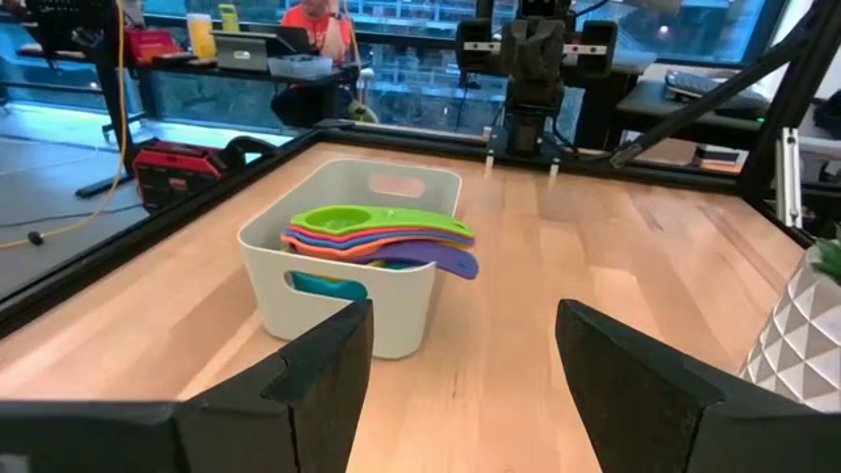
Query: Give the horizontal offset in the image from the fingertips to the green handle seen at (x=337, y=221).
a) right 74 mm
b) left 74 mm
Result: b
Query: What is the remaining forward travel for the fingers to reach the green handle?
a) 113 mm
b) 196 mm
Result: b
